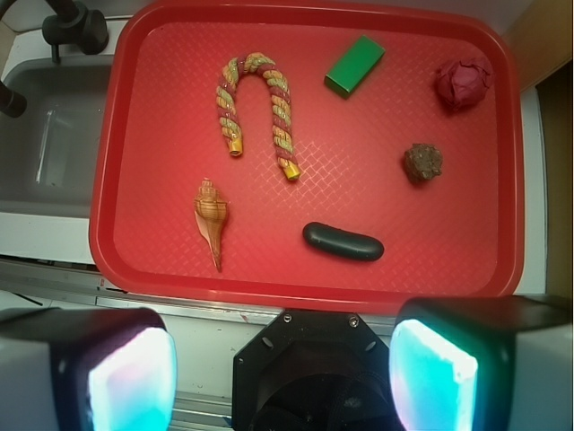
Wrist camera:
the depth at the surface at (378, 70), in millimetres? About 290 millimetres from the camera.
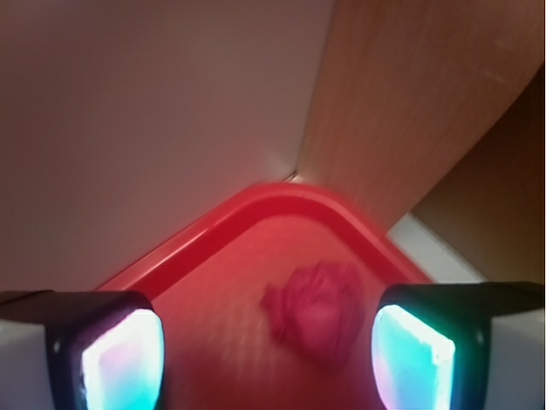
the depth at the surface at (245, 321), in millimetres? About 150 millimetres from the camera.
